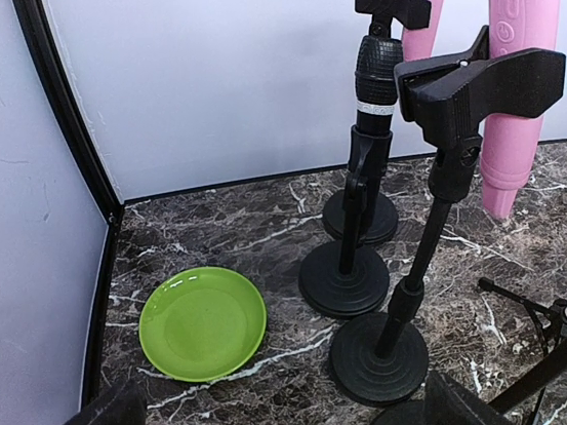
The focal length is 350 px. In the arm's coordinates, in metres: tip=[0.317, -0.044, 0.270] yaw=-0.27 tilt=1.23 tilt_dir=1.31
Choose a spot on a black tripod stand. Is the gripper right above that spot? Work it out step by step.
Black tripod stand: at (343, 279)
Where the gripper would land: below the picture
Error right in the picture ≈ 0.063 m
Error up in the picture ≈ 0.214 m
Picture right, in the arm's axes = (cos(yaw), sin(yaw)) = (cos(-0.27), sin(-0.27)) = (0.964, -0.267)
Picture up, in the arm's axes = (-sin(yaw), cos(yaw)) = (0.267, 0.964)
Move = error right × picture right + error up × picture up = 0.063 × (0.964, -0.267) + 0.214 × (0.267, 0.964) = (0.118, 0.189) m
Target = tip + move = (0.317, -0.044) + (0.118, 0.189) = (0.435, 0.145) m
Length of the move = √(0.118² + 0.189²) = 0.223 m
Lined up (within 0.02 m)? 0.223 ≥ 0.02, so no
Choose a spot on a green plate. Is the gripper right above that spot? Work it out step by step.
Green plate: at (203, 318)
Where the gripper would land: below the picture
Error right in the picture ≈ -0.105 m
Error up in the picture ≈ 0.176 m
Picture right, in the arm's axes = (cos(yaw), sin(yaw)) = (cos(-0.27), sin(-0.27)) = (0.964, -0.267)
Picture up, in the arm's axes = (-sin(yaw), cos(yaw)) = (0.267, 0.964)
Move = error right × picture right + error up × picture up = -0.105 × (0.964, -0.267) + 0.176 × (0.267, 0.964) = (-0.054, 0.198) m
Target = tip + move = (0.317, -0.044) + (-0.054, 0.198) = (0.263, 0.154) m
Length of the move = √((-0.054)² + 0.198²) = 0.205 m
Lined up (within 0.02 m)? 0.205 ≥ 0.02, so no
